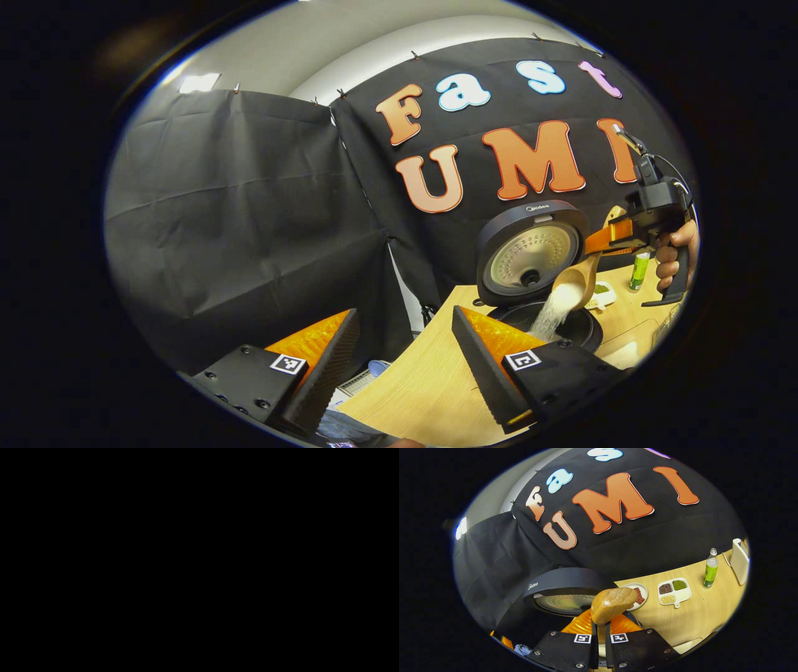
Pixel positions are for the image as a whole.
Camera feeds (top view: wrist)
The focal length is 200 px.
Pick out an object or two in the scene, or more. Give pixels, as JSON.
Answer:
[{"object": "dark round rice cooker", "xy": [549, 323]}, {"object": "light wooden spoon", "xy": [578, 279]}]

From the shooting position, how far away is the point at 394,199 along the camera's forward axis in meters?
1.048

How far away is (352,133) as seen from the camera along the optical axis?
103.6 centimetres

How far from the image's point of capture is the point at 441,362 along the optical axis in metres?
0.410

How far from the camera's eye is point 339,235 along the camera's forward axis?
864 millimetres

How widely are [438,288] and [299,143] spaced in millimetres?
1169

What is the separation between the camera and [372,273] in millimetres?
995

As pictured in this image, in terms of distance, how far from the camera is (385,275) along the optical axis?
108.2 cm

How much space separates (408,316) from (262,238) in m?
1.094

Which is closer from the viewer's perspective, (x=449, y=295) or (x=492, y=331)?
(x=492, y=331)

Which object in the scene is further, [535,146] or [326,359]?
[535,146]

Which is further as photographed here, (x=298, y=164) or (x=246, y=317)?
(x=298, y=164)

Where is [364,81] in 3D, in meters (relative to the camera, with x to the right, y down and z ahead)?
(-0.202, -1.027, 0.921)

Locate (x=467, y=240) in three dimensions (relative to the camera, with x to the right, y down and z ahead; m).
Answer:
(0.313, 0.075, 0.851)

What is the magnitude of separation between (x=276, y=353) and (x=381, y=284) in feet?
3.370

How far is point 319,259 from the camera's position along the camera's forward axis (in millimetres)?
721

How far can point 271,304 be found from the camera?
497mm

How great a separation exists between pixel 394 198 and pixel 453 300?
0.647 meters
